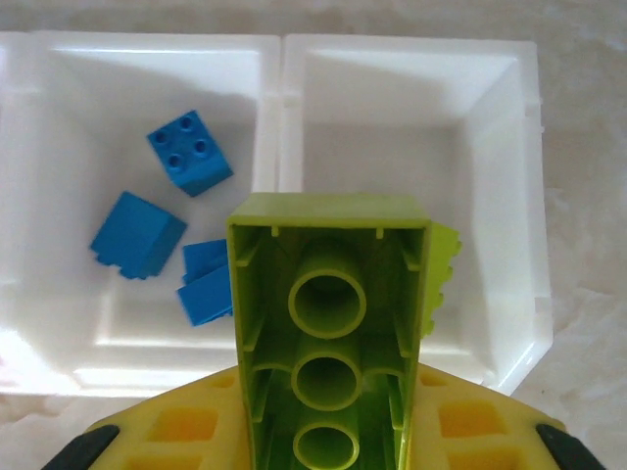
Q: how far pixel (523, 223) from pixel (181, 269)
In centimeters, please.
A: 19.4
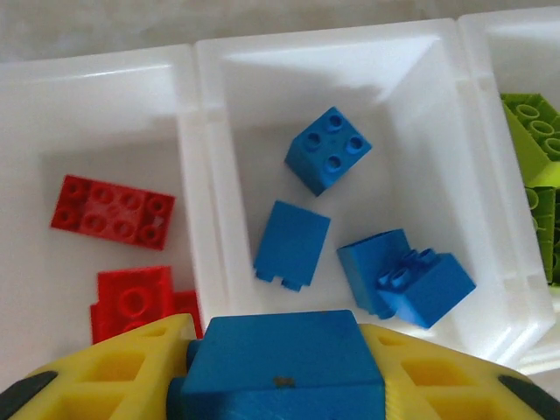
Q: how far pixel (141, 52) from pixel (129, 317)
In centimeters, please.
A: 11.9
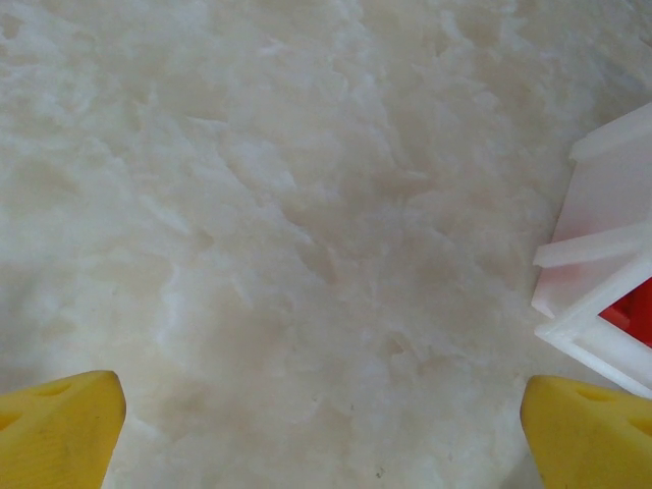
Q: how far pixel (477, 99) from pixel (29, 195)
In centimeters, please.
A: 27.9
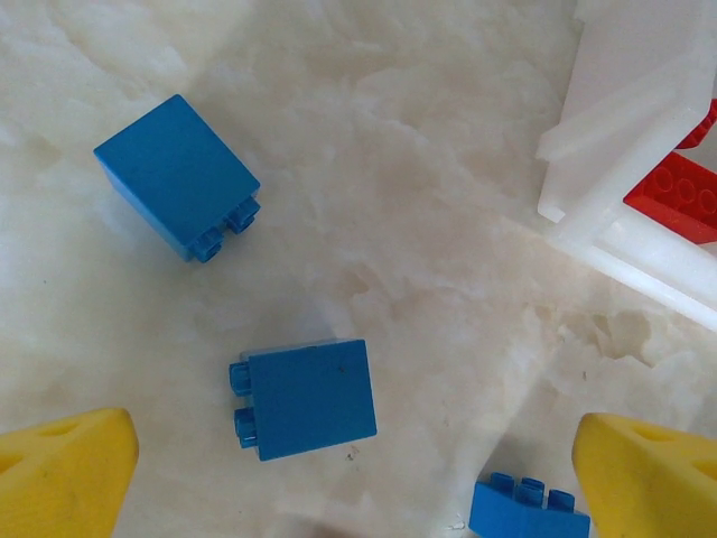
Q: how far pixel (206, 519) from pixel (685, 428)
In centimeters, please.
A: 24.2
